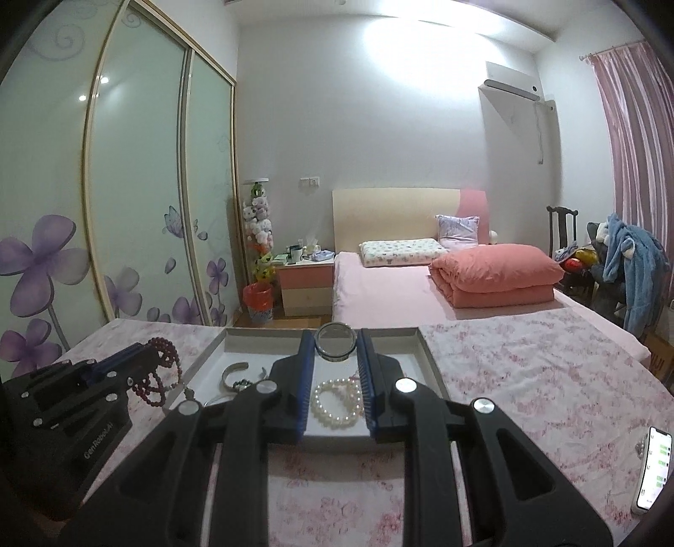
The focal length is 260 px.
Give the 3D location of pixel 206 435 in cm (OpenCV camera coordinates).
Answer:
(-4.0, 5.0, 6.2)

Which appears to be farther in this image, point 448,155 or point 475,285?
point 448,155

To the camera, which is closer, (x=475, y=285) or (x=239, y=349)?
(x=239, y=349)

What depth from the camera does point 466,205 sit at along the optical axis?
7.090 ft

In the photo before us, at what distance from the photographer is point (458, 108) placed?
77.67 inches

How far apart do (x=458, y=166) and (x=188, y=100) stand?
2.352m

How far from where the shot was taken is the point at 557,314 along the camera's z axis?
42.8 centimetres

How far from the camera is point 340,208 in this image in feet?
7.302

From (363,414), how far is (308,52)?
2.863 m

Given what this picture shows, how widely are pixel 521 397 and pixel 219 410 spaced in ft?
1.151

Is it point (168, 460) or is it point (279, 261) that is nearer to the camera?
point (168, 460)

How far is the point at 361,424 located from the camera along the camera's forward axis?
254 millimetres

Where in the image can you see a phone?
(653,468)

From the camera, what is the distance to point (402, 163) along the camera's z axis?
215.9 cm

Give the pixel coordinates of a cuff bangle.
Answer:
(235, 373)

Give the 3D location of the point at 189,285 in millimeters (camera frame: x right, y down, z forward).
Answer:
(-959, 70, 1509)

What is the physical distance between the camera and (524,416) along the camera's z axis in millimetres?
214

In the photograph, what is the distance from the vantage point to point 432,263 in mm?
1590

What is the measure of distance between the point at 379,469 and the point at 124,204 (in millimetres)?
1362
